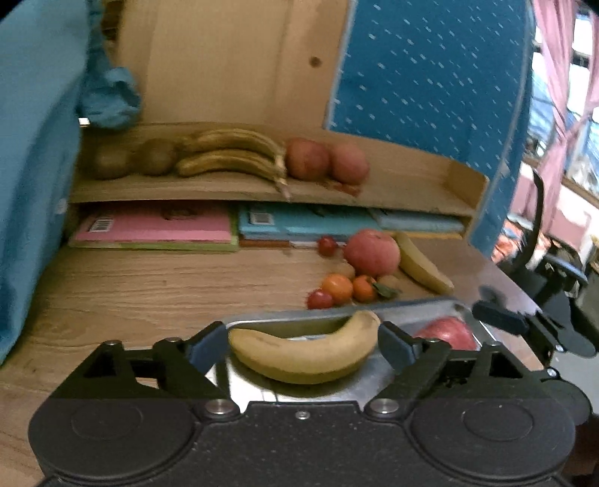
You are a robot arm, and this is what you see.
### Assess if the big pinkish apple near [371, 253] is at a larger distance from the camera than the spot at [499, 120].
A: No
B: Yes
A: No

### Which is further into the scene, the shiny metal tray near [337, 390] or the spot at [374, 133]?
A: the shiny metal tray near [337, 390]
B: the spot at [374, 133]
B: the spot at [374, 133]

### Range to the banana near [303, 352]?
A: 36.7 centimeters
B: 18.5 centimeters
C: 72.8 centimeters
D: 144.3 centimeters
B: 18.5 centimeters

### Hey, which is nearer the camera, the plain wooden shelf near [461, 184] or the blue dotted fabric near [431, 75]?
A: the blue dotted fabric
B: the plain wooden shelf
A: the blue dotted fabric

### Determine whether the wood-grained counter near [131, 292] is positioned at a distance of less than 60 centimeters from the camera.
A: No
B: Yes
B: Yes

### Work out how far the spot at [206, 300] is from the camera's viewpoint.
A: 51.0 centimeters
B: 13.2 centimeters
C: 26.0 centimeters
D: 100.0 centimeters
C: 26.0 centimeters

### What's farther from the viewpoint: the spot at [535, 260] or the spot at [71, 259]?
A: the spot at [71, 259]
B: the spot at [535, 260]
B: the spot at [535, 260]

